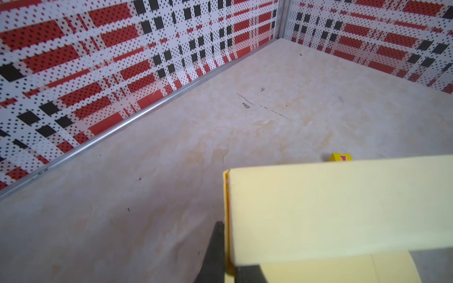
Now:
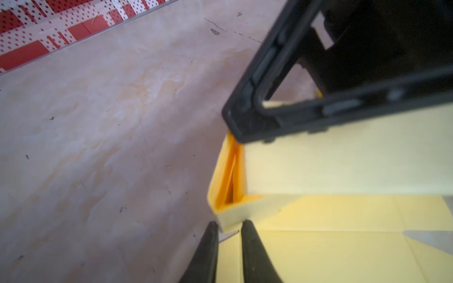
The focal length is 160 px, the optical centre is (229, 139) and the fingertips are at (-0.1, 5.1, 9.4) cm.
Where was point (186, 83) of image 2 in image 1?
[230, 150]
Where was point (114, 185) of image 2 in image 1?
[191, 234]
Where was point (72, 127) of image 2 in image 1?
[155, 187]
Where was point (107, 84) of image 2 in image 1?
[174, 151]
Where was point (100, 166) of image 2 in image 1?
[179, 218]
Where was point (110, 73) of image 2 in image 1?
[174, 141]
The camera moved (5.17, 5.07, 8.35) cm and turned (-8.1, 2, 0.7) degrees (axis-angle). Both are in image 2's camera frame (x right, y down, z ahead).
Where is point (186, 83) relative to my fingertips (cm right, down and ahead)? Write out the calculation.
Match in image 1: (230, 150)
Lens distortion: small, but non-square pixels can throw off triangulation
Depth ≈ 22.4 cm
Right of the camera ≈ -6.0 cm
Down from the camera ≈ -7.4 cm
Offset = (right, down, depth) − fingertips = (-6.0, -7.4, 22.4) − (-0.1, 5.1, 9.4) = (-5.9, -12.5, 13.0) cm
Is that point where the fingertips would close? no
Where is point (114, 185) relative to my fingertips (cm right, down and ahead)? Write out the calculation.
Match in image 1: (191, 234)
Lens distortion: small
With the camera's turn undone = (191, 234) rotated by (8.1, -2, -0.7) degrees = (189, 207)
Parallax in x = 189 − 114 = 75 px
Pixels from centre = 189 − 229 = -40 px
Depth = (focal length × move right − pixels from centre × move ahead) ÷ parallax = (160 × 5.17 − (-40) × 8.35) ÷ 75 = (827.2 − (-334)) ÷ 75 = 1161.2 ÷ 75 = 15.5 cm
Right of the camera ≈ -11.2 cm
Down from the camera ≈ 4.1 cm
Offset = (right, down, depth) − fingertips = (-11.2, 4.1, 15.5) − (-0.1, 5.1, 9.4) = (-11.1, -1.0, 6.1) cm
Is that point where the fingertips would close? no
